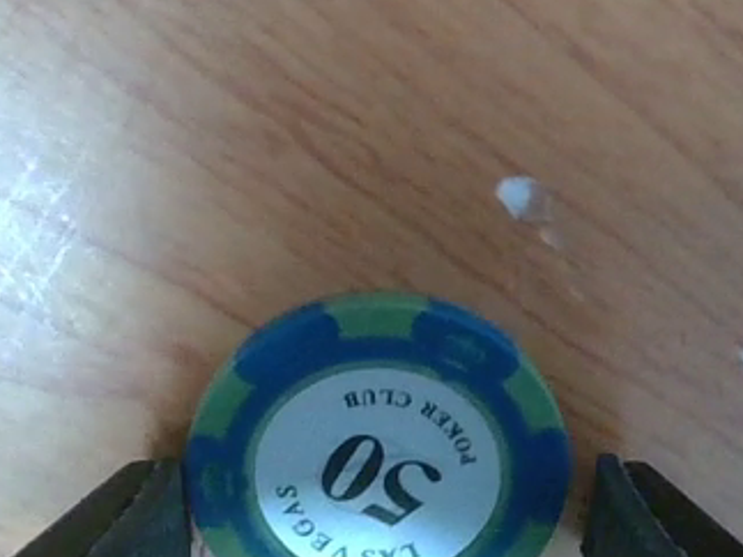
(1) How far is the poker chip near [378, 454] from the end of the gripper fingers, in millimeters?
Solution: 8 millimeters from the fingertips.
